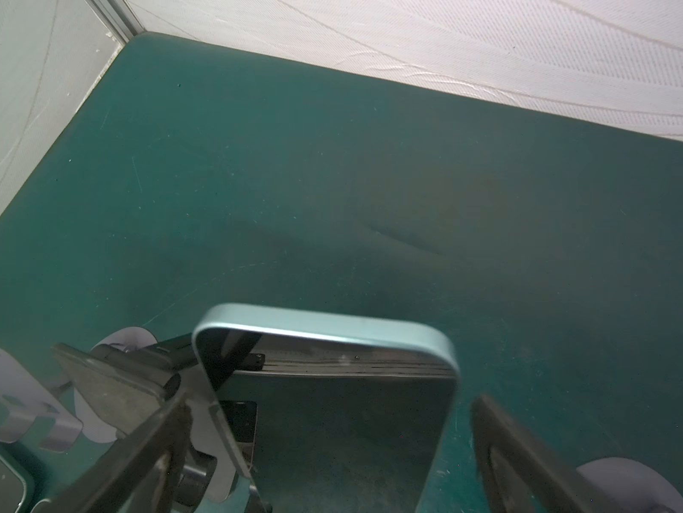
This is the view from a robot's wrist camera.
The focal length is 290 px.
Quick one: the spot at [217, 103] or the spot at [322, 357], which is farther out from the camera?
the spot at [217, 103]
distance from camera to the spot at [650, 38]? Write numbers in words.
twenty-two centimetres
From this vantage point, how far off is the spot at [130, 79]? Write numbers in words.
thirty-seven centimetres
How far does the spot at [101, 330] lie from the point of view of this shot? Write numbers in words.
twenty-six centimetres
